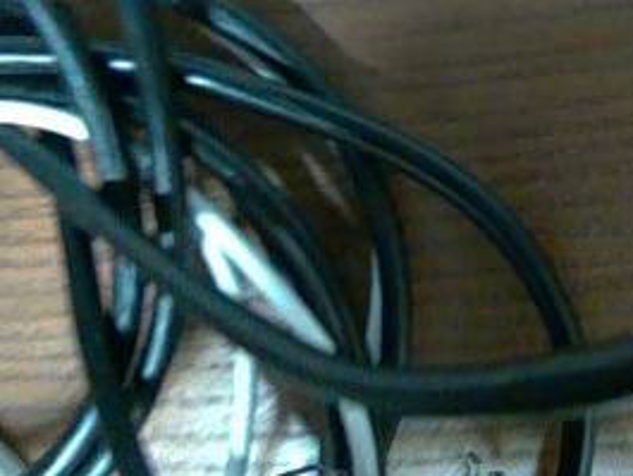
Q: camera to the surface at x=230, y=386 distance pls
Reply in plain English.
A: The distance between the lens and the surface at x=230, y=386 is 120 millimetres.
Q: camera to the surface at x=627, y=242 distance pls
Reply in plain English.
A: The distance between the lens and the surface at x=627, y=242 is 103 millimetres.
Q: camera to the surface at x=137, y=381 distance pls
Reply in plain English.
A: The distance between the lens and the surface at x=137, y=381 is 102 millimetres.
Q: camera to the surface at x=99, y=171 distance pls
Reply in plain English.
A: The distance between the lens and the surface at x=99, y=171 is 98 millimetres.
